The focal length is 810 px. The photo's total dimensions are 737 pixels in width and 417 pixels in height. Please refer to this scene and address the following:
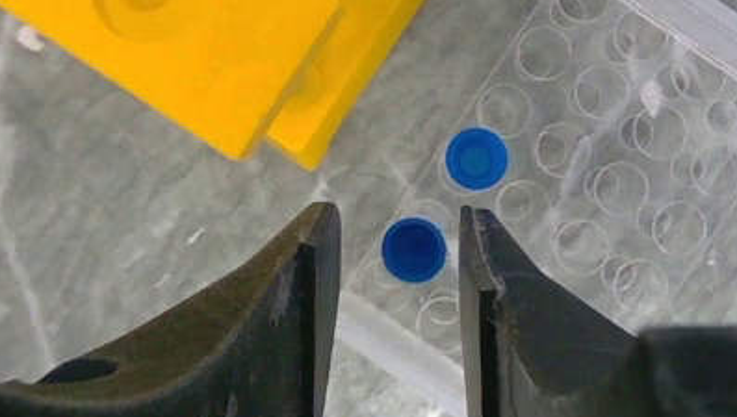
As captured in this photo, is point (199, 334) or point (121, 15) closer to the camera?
point (199, 334)

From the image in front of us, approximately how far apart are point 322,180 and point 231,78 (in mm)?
94

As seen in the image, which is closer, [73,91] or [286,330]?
[286,330]

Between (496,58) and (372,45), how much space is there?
0.041 metres

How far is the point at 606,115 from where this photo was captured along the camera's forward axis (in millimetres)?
243

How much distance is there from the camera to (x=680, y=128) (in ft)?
0.793

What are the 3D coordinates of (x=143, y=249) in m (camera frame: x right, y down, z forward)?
(-0.069, 0.012, 0.257)

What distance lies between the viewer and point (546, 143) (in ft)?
0.806

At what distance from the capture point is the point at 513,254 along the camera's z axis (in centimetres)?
11.4

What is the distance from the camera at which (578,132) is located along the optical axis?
0.244 metres

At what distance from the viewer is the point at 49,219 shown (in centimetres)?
25.9

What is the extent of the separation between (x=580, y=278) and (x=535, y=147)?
0.043 m

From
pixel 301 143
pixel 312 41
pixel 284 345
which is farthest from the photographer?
pixel 301 143

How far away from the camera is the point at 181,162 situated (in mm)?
255

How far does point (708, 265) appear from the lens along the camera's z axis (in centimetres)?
24.5

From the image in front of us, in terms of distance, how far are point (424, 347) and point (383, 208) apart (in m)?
0.045

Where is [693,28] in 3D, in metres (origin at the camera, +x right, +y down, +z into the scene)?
(0.100, -0.055, 0.238)

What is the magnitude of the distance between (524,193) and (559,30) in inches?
2.04

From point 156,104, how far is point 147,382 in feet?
0.321

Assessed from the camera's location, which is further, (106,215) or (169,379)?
(106,215)

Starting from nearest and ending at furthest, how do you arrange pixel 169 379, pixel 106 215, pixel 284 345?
pixel 169 379 → pixel 284 345 → pixel 106 215

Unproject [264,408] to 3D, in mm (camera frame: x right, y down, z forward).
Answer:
(-10, 20, 86)

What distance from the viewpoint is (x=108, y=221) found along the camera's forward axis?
25.8 cm
